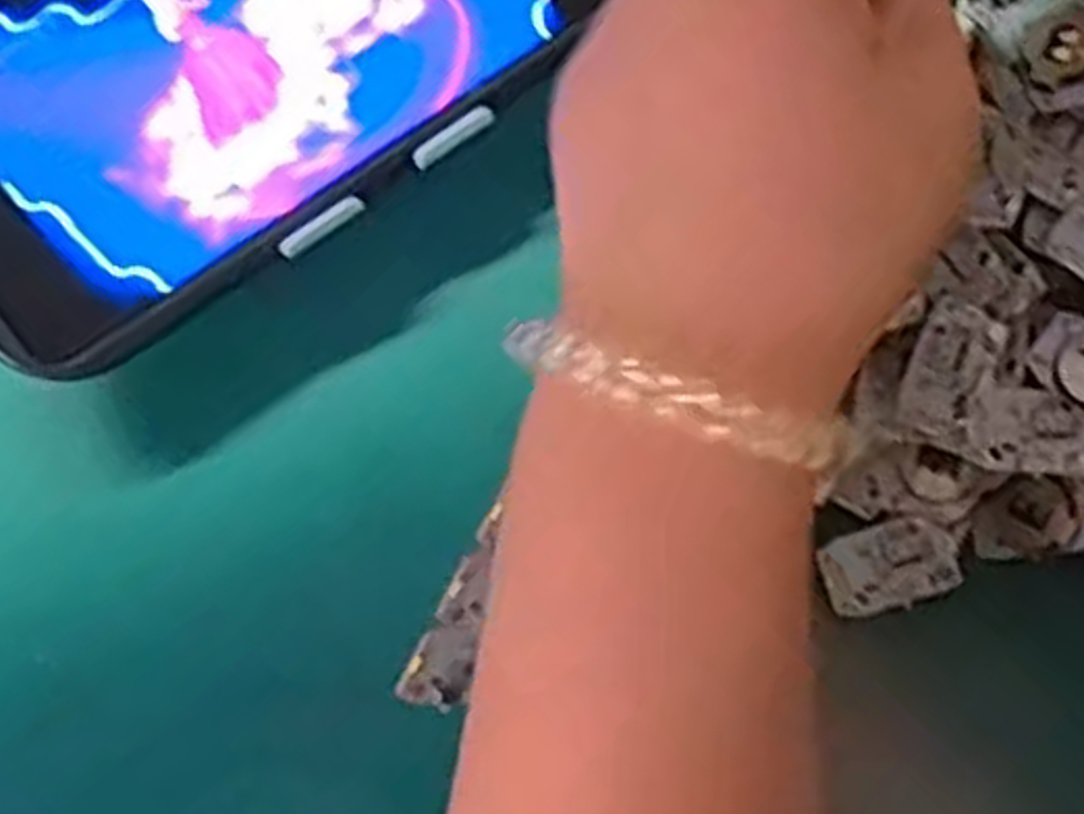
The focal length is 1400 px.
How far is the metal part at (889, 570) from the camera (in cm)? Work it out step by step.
Endpoints: (821, 585), (960, 547)
Real size ≈ 3.2 cm
Size in pixels = √((960 − 821)² + (585 − 547)²) = 144 px
Distance from the camera = focal length × real size ÷ size in pixels = 1400 × 3.2 ÷ 144 = 31.1 cm
